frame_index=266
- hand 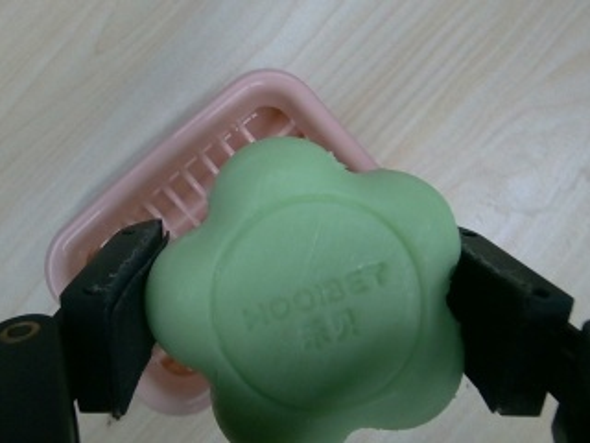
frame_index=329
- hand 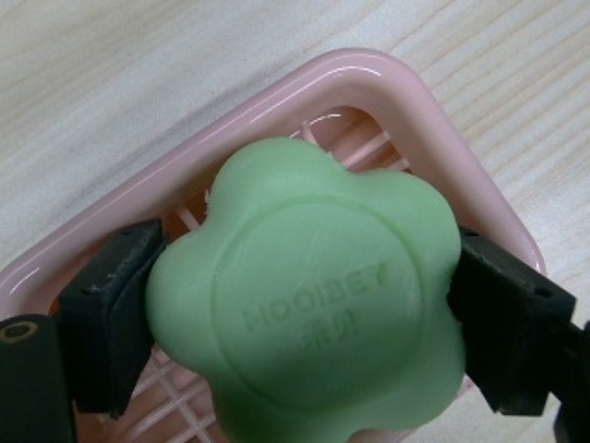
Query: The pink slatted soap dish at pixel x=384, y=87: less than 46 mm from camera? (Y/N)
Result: N.
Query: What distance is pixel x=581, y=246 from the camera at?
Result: About 135 mm.
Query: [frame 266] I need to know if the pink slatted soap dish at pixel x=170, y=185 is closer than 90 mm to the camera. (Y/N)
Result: N.
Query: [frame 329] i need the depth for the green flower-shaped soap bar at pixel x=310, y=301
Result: About 71 mm.
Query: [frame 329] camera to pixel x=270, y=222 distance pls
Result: About 70 mm.
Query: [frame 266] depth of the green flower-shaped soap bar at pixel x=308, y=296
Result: About 73 mm.
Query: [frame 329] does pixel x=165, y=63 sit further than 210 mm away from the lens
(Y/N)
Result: N.
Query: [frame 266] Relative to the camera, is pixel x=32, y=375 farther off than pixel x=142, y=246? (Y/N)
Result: N.
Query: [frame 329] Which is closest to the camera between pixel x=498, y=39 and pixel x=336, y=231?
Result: Pixel x=336, y=231.
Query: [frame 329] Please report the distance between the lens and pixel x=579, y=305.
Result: About 135 mm.
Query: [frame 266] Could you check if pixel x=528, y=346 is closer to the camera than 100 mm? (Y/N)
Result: Y.
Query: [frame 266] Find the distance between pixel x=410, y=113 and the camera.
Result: About 188 mm.
